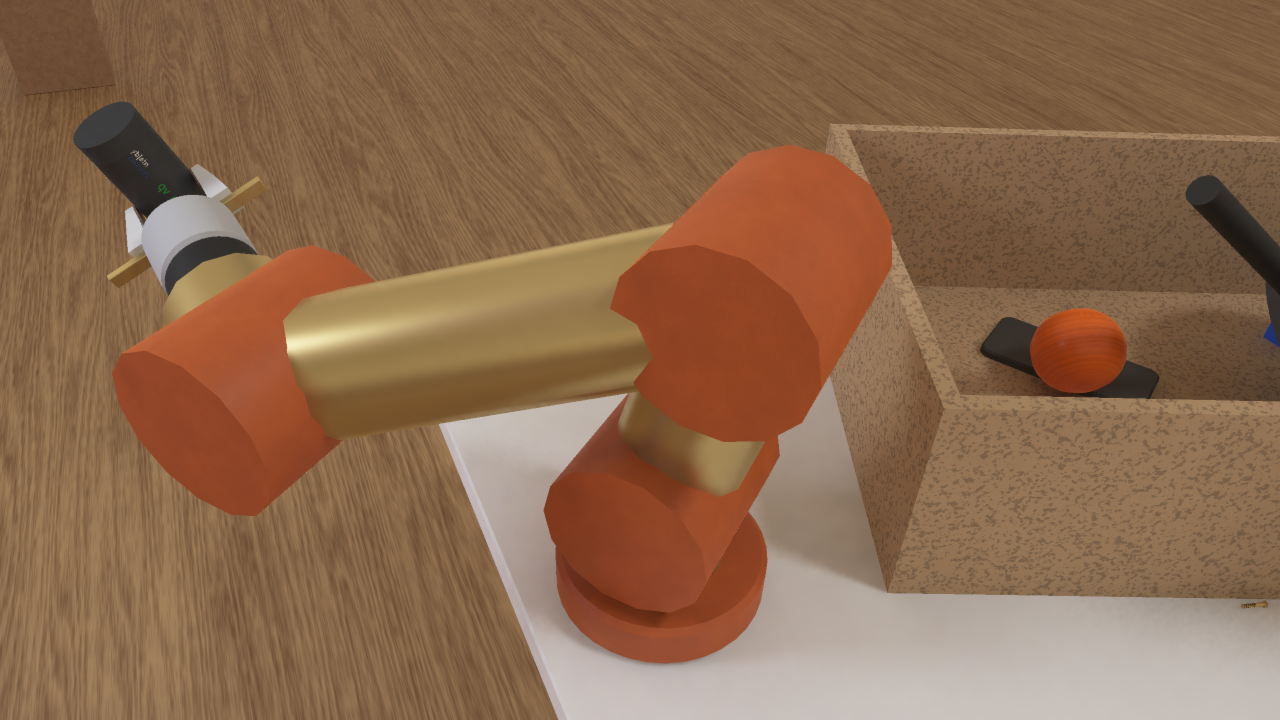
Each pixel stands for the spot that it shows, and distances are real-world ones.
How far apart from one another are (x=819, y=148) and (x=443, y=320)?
240.8 cm

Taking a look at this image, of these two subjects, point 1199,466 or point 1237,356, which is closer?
point 1199,466

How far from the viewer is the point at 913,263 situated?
941 millimetres

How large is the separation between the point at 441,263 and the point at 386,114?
87.5 cm

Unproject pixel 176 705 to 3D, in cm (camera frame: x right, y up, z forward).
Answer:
(-63.0, -47.0, 127.2)

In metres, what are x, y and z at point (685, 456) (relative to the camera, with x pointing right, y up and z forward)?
(0.025, -0.053, 0.517)

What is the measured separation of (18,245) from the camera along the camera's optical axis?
217.0cm

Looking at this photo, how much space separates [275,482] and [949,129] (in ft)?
2.17

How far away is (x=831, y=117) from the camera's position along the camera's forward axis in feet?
9.52

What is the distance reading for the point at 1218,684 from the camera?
0.60 metres

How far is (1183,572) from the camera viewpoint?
640mm

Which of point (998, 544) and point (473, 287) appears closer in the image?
point (473, 287)

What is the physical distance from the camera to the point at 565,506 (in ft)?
1.84

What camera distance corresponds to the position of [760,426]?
0.45 m

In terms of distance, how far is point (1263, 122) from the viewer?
117.48 inches

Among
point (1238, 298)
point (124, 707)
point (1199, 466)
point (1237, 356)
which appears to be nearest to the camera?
point (1199, 466)

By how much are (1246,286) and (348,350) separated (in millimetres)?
911
